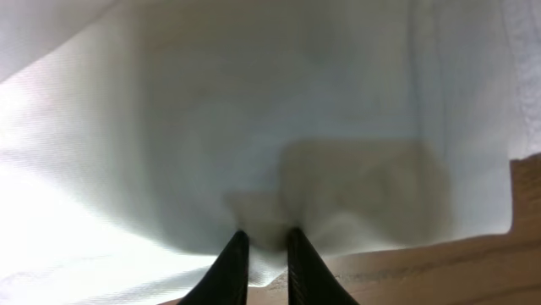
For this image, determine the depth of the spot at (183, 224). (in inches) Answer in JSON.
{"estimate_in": 4}
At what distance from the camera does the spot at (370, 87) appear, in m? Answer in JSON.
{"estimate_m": 0.08}
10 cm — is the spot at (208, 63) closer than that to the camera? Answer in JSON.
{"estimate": true}
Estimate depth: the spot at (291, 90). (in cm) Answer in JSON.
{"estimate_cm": 8}
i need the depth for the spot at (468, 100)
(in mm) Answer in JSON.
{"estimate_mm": 79}
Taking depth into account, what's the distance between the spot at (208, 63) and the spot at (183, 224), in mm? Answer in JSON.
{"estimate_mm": 53}
